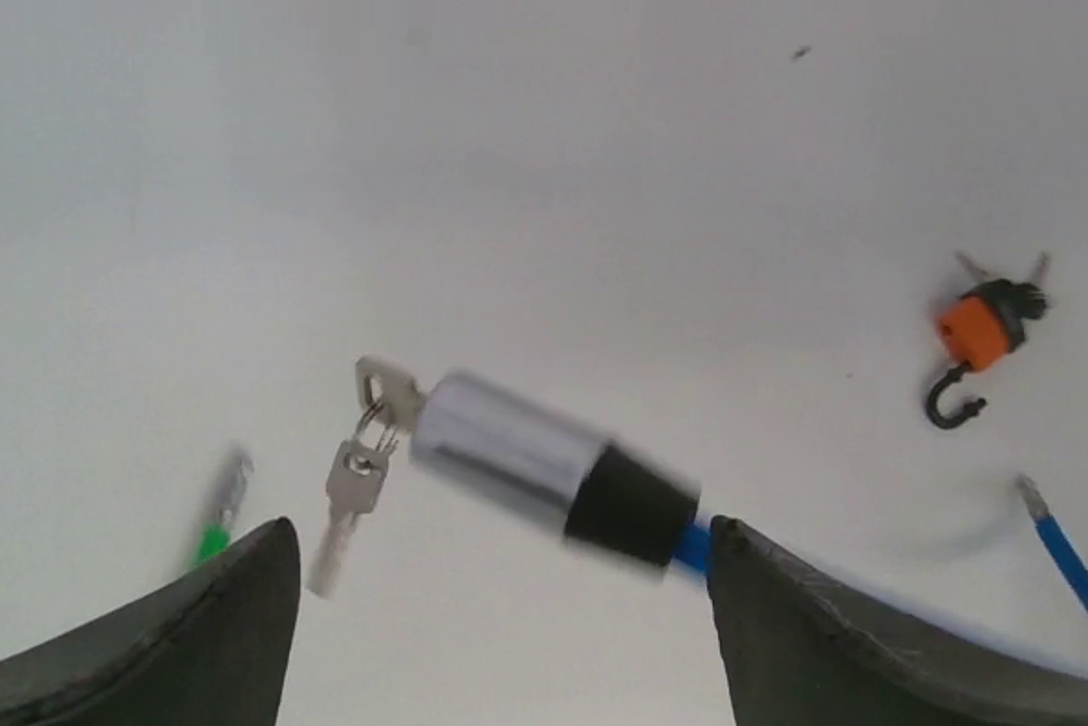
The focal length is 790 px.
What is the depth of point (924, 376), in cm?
49.6
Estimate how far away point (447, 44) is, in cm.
43.8
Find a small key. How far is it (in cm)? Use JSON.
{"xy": [356, 492], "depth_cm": 38.9}
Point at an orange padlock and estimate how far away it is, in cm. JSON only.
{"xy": [980, 327], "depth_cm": 48.6}
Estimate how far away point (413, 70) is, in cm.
43.0
